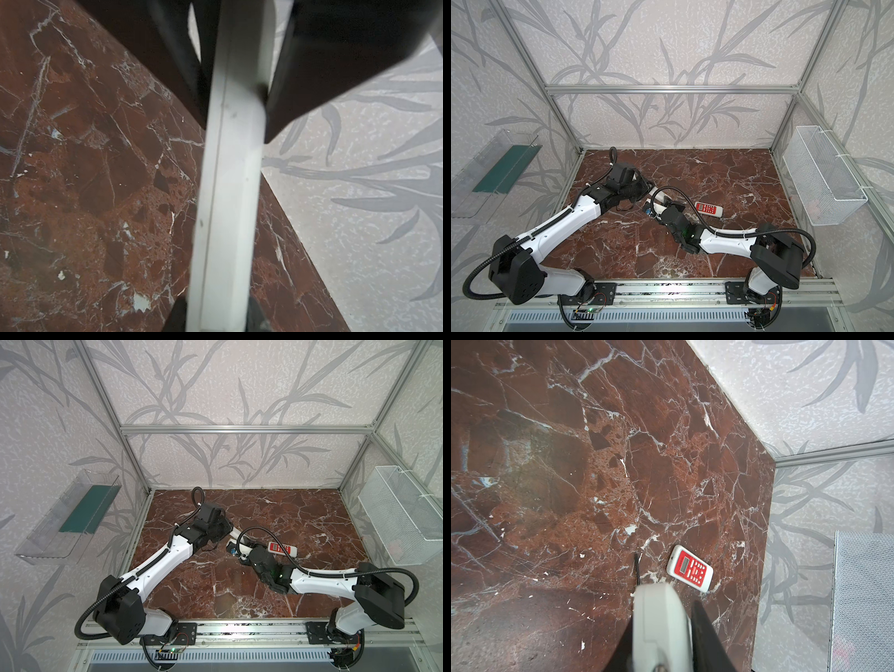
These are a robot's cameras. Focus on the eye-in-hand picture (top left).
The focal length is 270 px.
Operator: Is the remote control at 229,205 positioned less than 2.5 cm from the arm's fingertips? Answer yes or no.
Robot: no
